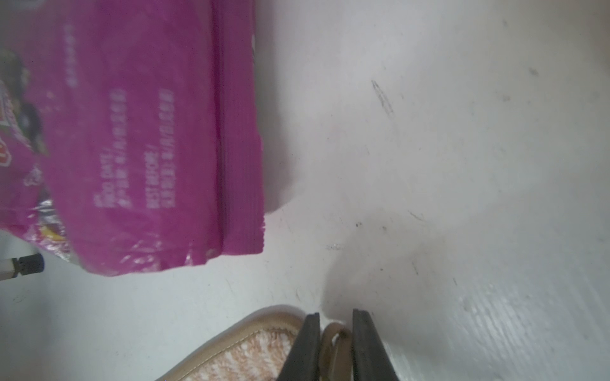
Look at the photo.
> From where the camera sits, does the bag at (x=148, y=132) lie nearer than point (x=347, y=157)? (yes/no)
Yes.
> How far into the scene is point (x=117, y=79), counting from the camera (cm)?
Its depth is about 6.3 cm.
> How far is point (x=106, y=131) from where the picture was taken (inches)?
About 2.5 in.
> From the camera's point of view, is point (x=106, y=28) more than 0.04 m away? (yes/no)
Yes.
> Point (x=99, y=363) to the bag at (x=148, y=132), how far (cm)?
approx 20.6 cm
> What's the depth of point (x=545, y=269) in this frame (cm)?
Point (x=545, y=269) sits about 7.6 cm away.
